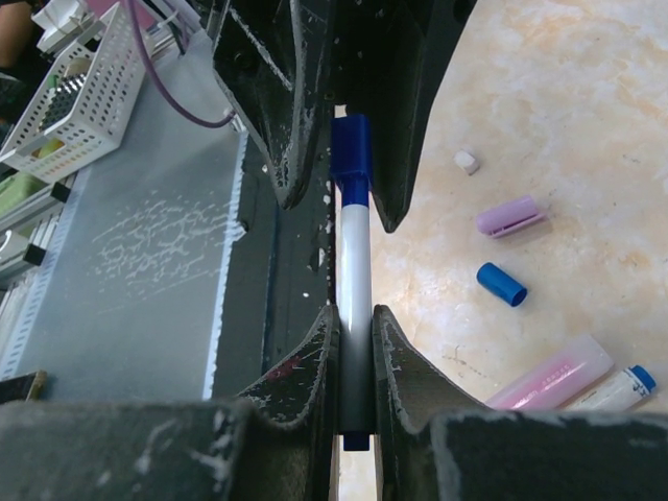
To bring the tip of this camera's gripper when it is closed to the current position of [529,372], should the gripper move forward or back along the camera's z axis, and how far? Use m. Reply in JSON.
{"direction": "forward", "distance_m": 0.096}

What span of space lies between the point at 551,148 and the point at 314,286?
21.3cm

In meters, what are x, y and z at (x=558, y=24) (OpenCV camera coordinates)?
(0.189, -0.190, 0.362)

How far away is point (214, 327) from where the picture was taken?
0.42 metres

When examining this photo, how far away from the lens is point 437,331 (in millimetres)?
301

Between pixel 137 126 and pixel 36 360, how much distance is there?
37.9 cm

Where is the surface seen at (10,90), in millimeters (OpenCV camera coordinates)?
(-1897, -946, 2819)

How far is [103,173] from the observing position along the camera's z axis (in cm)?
73.6

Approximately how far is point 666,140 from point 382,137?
22.3cm

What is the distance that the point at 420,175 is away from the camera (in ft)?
1.22

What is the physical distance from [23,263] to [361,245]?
0.73 meters

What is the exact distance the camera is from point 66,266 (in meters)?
0.65

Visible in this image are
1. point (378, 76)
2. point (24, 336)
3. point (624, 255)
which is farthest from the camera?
point (24, 336)

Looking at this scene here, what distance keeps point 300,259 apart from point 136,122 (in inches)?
20.12

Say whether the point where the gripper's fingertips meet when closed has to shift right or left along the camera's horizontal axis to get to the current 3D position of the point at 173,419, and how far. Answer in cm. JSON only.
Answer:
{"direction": "left", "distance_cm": 2.1}

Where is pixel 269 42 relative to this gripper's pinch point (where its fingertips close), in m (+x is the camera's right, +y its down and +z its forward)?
(-0.031, -0.093, 0.010)

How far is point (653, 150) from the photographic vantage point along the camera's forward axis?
27.0 centimetres

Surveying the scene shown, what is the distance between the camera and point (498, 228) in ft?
0.96

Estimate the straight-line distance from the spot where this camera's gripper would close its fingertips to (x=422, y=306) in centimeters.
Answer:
17.7

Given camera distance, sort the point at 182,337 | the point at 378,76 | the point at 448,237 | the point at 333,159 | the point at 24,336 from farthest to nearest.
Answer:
the point at 24,336, the point at 182,337, the point at 448,237, the point at 378,76, the point at 333,159

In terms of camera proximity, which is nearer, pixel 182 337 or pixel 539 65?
pixel 539 65

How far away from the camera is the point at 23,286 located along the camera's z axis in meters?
0.70

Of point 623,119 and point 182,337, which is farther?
point 182,337

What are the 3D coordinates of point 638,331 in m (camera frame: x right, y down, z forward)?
(0.167, 0.044, 0.232)

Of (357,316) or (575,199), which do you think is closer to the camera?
(357,316)

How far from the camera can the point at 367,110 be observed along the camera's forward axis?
0.577 feet

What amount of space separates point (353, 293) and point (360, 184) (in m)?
0.04
